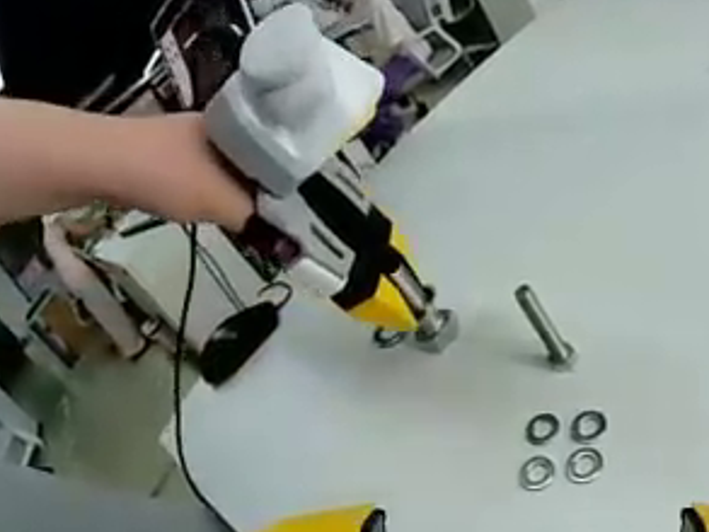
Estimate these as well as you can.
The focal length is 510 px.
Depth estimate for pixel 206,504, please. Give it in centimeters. 39.3 cm
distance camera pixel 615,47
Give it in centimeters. 59.0 cm
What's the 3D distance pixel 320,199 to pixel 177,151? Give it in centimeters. 9.4 cm
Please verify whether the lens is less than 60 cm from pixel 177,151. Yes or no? yes
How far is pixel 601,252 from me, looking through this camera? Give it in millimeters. 317 mm
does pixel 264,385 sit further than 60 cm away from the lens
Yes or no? no
